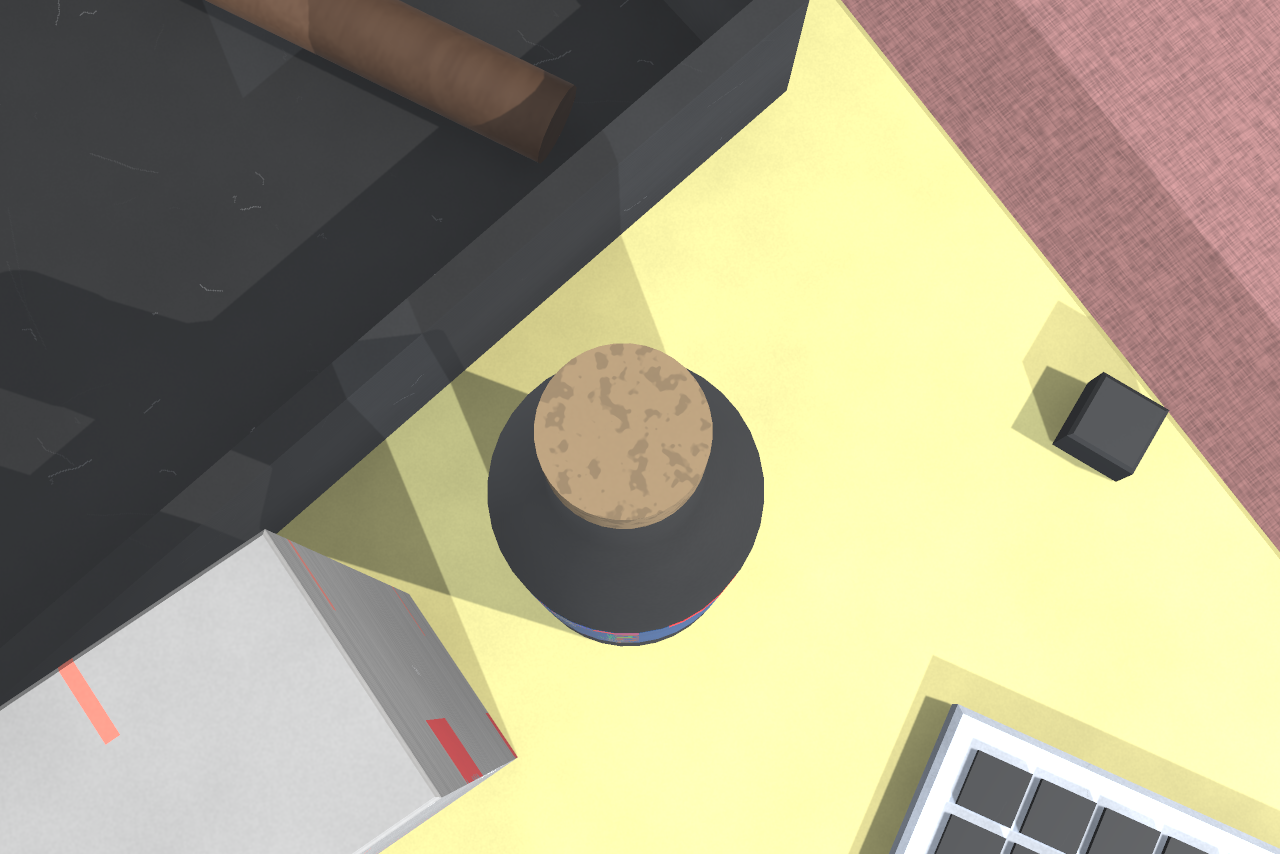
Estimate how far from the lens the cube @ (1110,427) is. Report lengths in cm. I'd say 52.9 cm.
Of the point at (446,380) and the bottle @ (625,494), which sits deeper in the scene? The point at (446,380) is deeper.
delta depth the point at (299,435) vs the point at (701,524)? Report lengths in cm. About 9.9 cm further away.
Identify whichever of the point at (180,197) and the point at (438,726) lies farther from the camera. The point at (180,197) is farther.
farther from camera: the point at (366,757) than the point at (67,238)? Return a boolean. False
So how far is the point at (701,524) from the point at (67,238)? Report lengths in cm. Looks like 26.5 cm.
